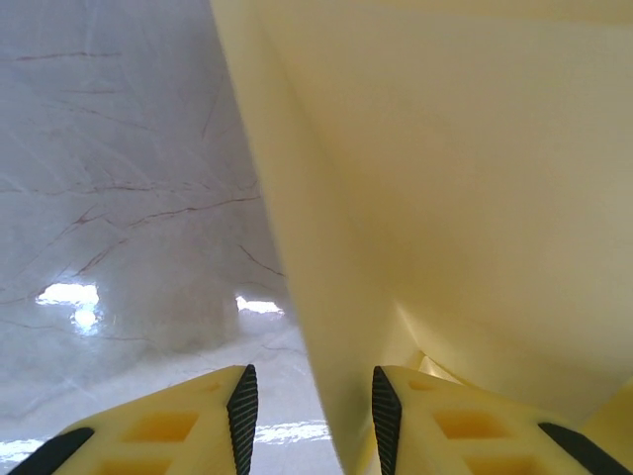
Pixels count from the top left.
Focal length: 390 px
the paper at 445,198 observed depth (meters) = 0.105
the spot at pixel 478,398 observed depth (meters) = 0.070
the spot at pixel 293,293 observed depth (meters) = 0.104
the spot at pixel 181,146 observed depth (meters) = 0.083
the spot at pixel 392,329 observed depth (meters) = 0.119
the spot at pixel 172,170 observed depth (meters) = 0.084
